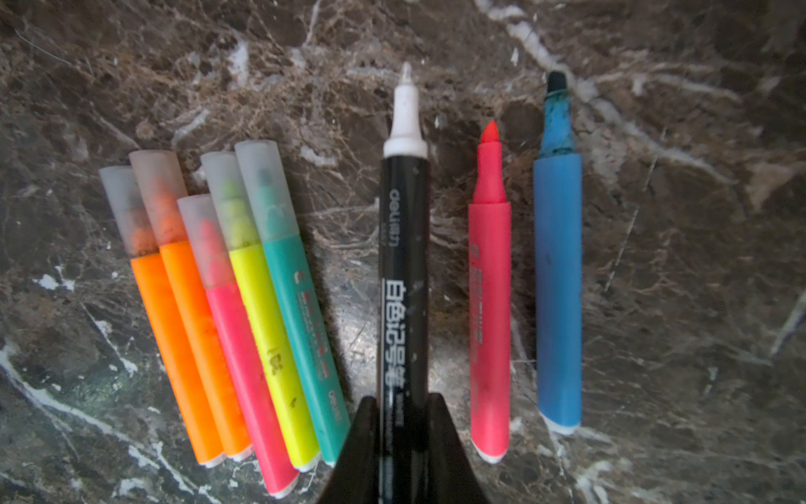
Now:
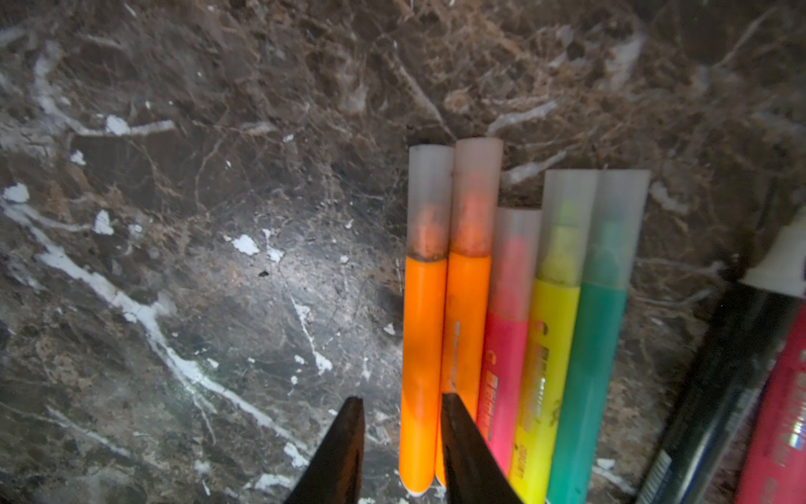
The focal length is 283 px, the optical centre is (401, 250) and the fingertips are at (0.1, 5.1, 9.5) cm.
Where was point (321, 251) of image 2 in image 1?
[98, 273]
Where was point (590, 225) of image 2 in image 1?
[246, 193]
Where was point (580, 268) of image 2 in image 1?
[252, 230]
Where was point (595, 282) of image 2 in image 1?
[268, 237]
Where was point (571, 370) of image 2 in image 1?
[279, 320]
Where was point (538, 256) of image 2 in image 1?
[221, 230]
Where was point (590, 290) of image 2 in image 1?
[266, 245]
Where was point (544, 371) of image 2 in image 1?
[253, 327]
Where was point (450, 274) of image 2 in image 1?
[164, 263]
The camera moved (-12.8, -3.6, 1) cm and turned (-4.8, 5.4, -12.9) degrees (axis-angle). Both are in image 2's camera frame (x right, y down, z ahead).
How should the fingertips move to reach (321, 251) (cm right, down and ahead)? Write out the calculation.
In image 1: (98, 273)
Lens distortion: small
Without the rotation = (98, 273) rotated by (4.8, -5.4, 12.9) degrees = (37, 171)
Disparity in x = 37 - 321 = -284 px
Pixels from centre = 37 - 401 = -364 px
Depth = (focal length * move right - pixels from centre * move ahead) / disparity = (283 * (-12.8) - (-364) * 1) / (-284) = (-3622.4 - (-364)) / (-284) = -3258.4 / (-284) = 11.5 cm
Right of the camera = (x - centre x) * depth / focal length = (321 - 401) * 11.5 / 283 = -3.3 cm
Down from the camera = (y - centre y) * depth / focal length = (251 - 250) * 11.5 / 283 = 0.0 cm
Offset = (right, down, depth) - fingertips = (-3.3, 0.0, 11.5) - (0.1, 5.1, 9.5) = (-3.4, -5.1, 2.0) cm
If I closed now, would that point be between the fingertips? no
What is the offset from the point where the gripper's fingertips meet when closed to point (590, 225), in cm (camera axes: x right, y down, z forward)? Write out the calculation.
In image 1: (246, 193)
Lens distortion: small
Without the rotation = (246, 193) rotated by (4.8, -5.4, 12.9) degrees = (226, 124)
Disparity in x = 226 - 590 = -364 px
Pixels from centre = 226 - 401 = -175 px
Depth = (focal length * move right - pixels from centre * move ahead) / disparity = (283 * (-12.8) - (-175) * 1) / (-364) = (-3622.4 - (-175)) / (-364) = -3447.4 / (-364) = 9.5 cm
Right of the camera = (x - centre x) * depth / focal length = (590 - 401) * 9.5 / 283 = 6.3 cm
Down from the camera = (y - centre y) * depth / focal length = (225 - 250) * 9.5 / 283 = -0.8 cm
Offset = (right, down, depth) - fingertips = (6.3, -0.8, 9.5) - (0.1, 5.1, 9.5) = (6.2, -5.9, 0.0) cm
If I closed now, would that point be between the fingertips? no
